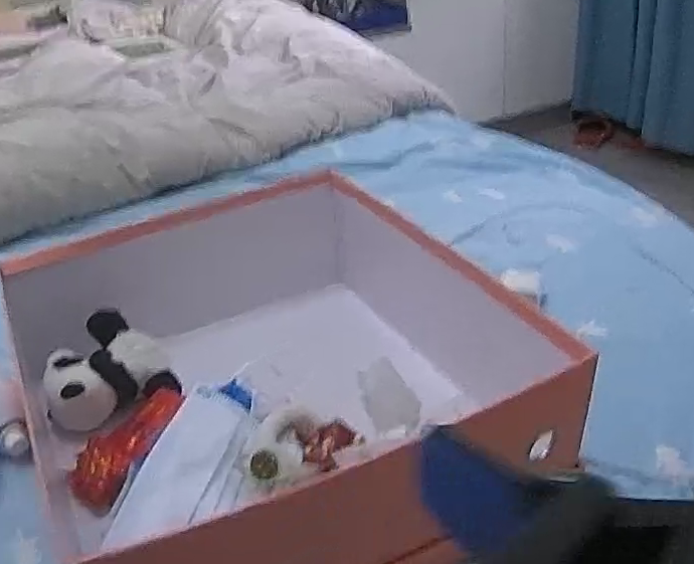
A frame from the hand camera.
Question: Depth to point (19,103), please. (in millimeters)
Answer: 1031 millimeters

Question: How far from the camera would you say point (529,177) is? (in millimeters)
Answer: 902 millimeters

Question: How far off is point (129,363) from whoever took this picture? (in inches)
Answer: 22.0 inches

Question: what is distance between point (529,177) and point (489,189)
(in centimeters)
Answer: 6.2 centimeters

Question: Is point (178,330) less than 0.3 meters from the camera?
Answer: nope

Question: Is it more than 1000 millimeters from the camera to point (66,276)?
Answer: nope

